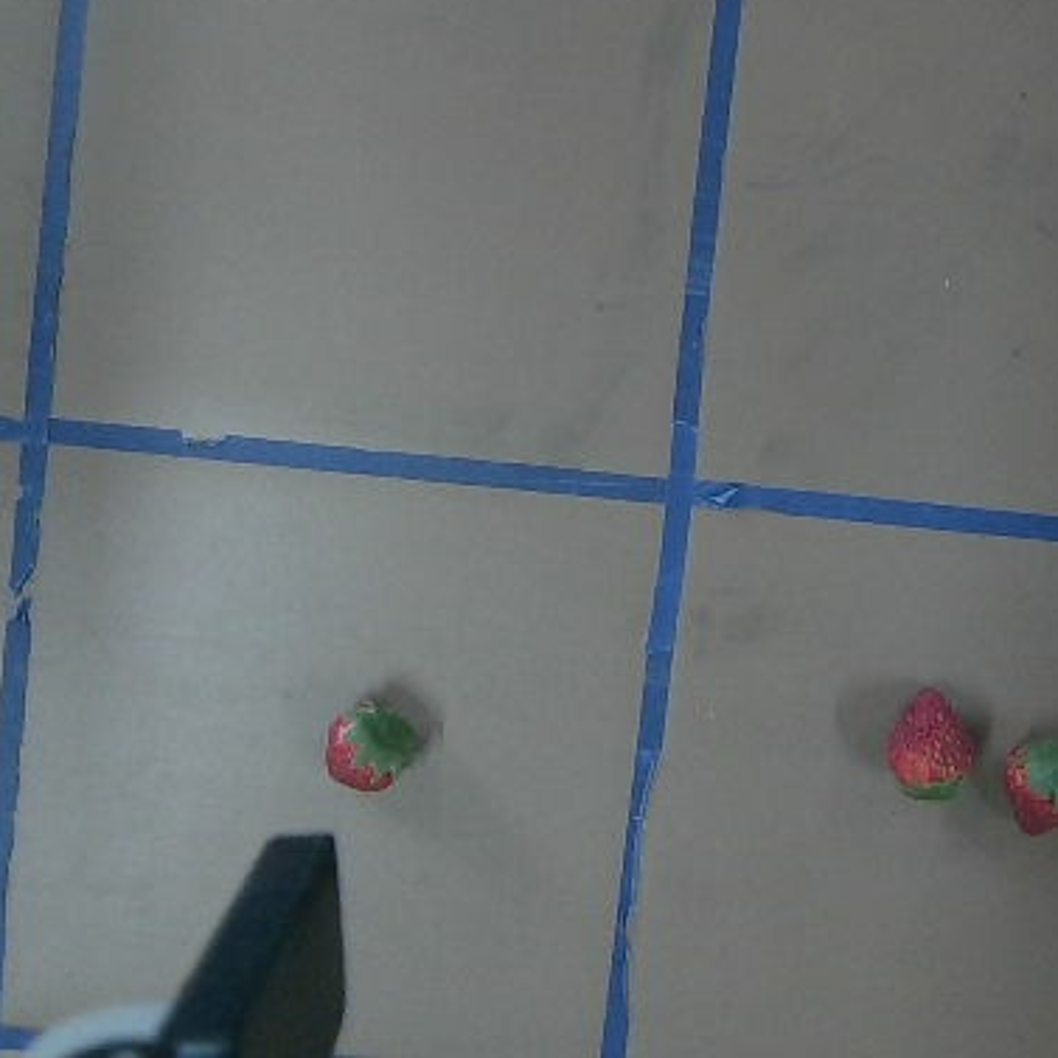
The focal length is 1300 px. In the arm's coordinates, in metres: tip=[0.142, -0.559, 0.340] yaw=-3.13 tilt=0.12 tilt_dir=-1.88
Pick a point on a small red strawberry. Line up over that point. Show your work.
Small red strawberry: pixel (927, 747)
Going straight down, the gripper lands at: (638, 549)
Offset right in the image ≈ 0.104 m
Offset up in the image ≈ -0.073 m
Image right, in the arm's axes = (cos(yaw), sin(yaw)) = (cos(-3.13), sin(-3.13)) = (-1.000, -0.012)
Image up, in the arm's axes = (-sin(yaw), cos(yaw)) = (0.012, -1.000)
Move = offset right × image right + offset up × image up = 0.104 × (-1.000, -0.012) + (-0.073) × (0.012, -1.000) = (-0.105, 0.072) m
New position = tip + move = (0.142, -0.559) + (-0.105, 0.072) = (0.037, -0.487) m
Distance to move = √((-0.105)² + 0.072²) = 0.127 m
Lined up before moving (within 0.02 m)? 0.127 ≥ 0.02, so no
